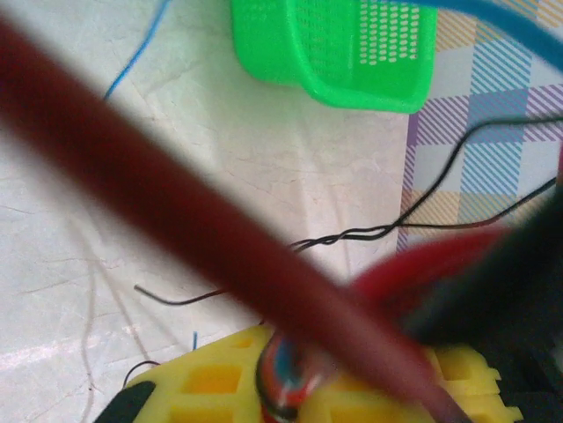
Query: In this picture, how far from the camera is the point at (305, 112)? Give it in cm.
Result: 39.7
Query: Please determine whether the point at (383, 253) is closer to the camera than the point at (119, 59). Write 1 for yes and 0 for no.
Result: 0
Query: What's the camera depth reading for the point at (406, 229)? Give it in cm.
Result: 69.3
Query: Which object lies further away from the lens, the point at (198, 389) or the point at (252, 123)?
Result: point at (252, 123)
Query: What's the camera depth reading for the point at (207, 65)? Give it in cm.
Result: 29.3
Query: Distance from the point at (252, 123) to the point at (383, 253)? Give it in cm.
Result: 36.1
